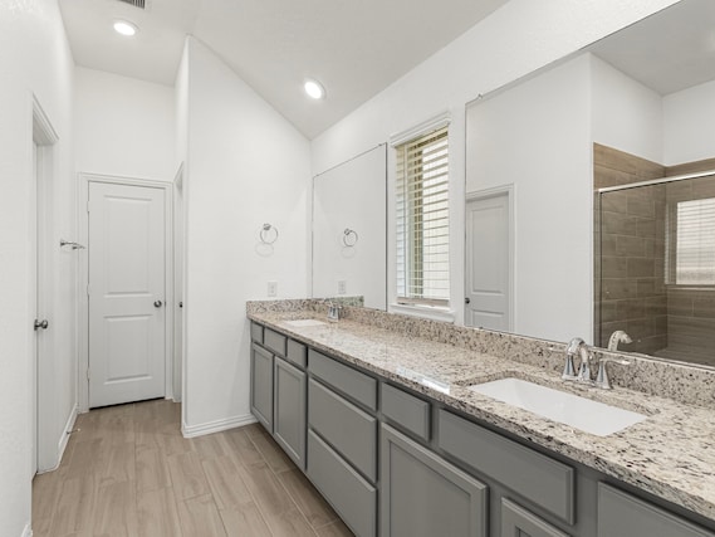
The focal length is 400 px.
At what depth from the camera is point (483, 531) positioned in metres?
1.12

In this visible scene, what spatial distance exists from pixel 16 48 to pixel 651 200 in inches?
98.2

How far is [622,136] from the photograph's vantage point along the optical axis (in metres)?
1.41

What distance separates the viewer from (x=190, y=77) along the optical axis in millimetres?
2867

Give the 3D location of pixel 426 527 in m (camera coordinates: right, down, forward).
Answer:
(0.23, 0.87, 1.34)

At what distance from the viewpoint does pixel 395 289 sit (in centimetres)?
255

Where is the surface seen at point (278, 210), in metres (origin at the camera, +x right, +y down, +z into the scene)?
(-0.67, -0.49, 3.31)

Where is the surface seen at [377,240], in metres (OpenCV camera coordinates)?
(0.13, -0.19, 2.74)

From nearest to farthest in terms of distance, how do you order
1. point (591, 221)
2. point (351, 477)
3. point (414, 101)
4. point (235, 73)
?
point (591, 221) < point (351, 477) < point (414, 101) < point (235, 73)

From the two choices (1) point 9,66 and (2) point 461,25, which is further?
(2) point 461,25

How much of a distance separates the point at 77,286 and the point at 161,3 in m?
2.30

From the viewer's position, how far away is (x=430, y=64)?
218 centimetres

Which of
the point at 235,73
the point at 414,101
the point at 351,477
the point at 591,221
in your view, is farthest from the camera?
the point at 235,73

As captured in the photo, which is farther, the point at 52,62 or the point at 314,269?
the point at 314,269

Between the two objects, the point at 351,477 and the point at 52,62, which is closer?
the point at 351,477

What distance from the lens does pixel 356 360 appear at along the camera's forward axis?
1684mm

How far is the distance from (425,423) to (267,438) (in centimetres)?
198

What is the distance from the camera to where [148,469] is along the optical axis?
2.45m

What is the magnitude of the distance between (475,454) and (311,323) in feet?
5.92

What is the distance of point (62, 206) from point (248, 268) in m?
1.31

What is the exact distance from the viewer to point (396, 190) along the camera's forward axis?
8.38 ft

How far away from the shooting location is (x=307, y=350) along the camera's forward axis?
2197 mm

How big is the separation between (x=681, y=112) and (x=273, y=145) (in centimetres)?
268
